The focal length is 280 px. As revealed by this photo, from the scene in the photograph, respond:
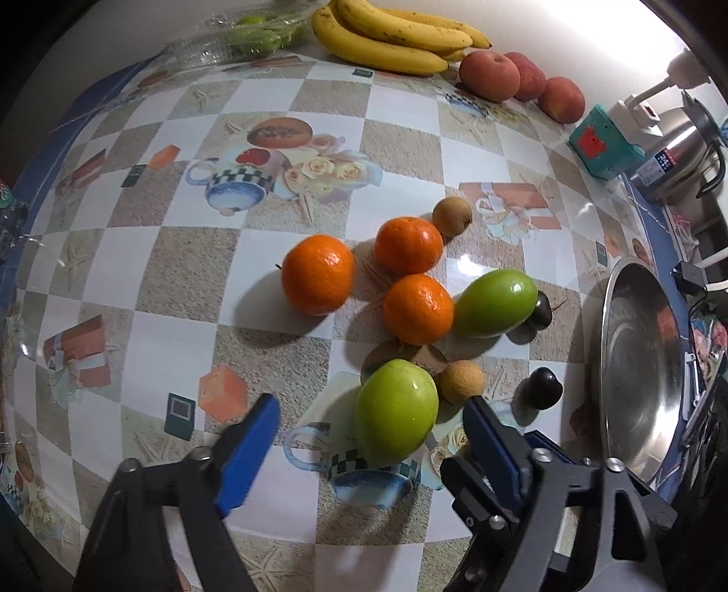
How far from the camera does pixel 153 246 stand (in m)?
0.146

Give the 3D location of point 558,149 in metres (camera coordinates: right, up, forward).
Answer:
(0.237, 0.214, 0.240)

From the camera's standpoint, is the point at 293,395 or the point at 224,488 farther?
the point at 293,395

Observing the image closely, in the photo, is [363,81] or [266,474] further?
[363,81]

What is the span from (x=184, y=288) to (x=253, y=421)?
106 millimetres

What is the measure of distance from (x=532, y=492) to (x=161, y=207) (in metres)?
0.258

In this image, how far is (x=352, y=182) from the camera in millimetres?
176

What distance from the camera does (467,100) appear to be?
22.5cm

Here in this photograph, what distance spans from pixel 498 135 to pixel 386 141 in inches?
5.13

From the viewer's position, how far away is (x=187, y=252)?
0.489ft

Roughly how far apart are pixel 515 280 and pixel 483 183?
106mm

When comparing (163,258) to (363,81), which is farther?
(363,81)

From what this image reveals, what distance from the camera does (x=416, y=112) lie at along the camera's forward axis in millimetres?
205

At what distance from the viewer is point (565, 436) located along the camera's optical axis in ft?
0.535

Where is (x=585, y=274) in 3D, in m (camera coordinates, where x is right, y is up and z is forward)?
(0.199, 0.043, 0.198)

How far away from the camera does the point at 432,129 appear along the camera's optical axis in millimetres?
203

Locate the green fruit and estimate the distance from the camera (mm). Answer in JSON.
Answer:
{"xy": [395, 417], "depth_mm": 115}

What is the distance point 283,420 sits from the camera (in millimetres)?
138
